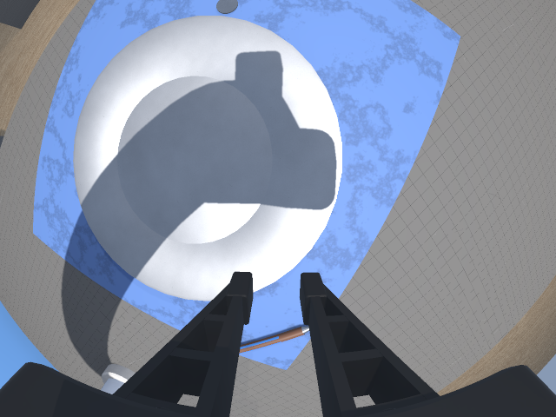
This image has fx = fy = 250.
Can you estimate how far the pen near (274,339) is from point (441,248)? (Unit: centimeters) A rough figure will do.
20
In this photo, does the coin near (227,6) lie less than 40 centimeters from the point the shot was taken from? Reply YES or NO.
YES
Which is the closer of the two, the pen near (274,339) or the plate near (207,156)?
plate
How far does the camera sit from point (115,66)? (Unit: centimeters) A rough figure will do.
17
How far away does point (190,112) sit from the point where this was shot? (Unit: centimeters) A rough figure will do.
19
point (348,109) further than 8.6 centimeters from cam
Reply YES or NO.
YES
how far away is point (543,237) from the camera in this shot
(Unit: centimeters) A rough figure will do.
22
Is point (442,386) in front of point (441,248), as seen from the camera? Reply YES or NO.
NO
